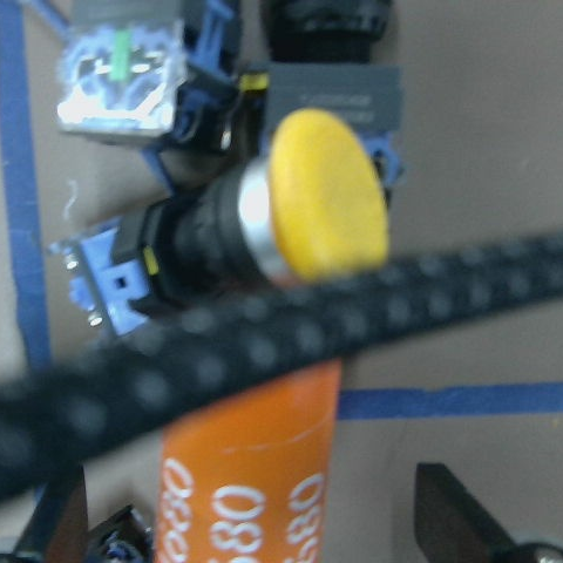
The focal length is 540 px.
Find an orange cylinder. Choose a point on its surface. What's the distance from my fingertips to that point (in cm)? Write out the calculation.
Where the fingertips would meet: at (246, 478), depth ~ 16.0 cm
Orange cylinder: at (245, 458), depth ~ 12.6 cm
Forward = object depth - fingertip depth = 12.6 - 16.0 = -3.4 cm
Right of the fingertips ~ -0.3 cm
Down from the fingertips ~ -1.7 cm
Total distance = sqrt(forward**2 + right**2 + down**2) = sqrt((-3.4)**2 + (-0.3)**2 + (-1.7)**2) = 3.8 cm
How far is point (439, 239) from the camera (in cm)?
16.2
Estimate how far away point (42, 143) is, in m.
0.16
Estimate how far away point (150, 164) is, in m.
0.16
